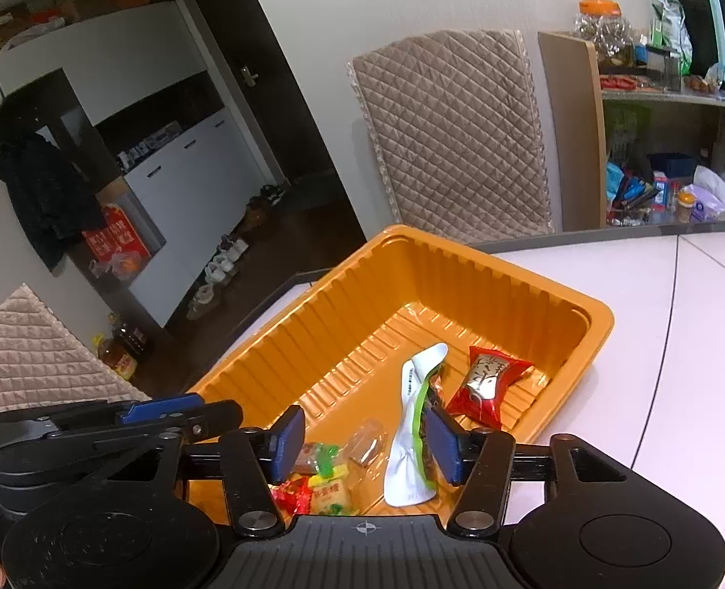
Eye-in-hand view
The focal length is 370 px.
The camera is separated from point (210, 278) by 2.1 m.
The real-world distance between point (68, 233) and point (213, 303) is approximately 1.0 m.
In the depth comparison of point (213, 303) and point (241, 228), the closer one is point (213, 303).
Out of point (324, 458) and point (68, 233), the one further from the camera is point (68, 233).
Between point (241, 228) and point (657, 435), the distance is 2.6 m.
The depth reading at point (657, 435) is 0.2 m.
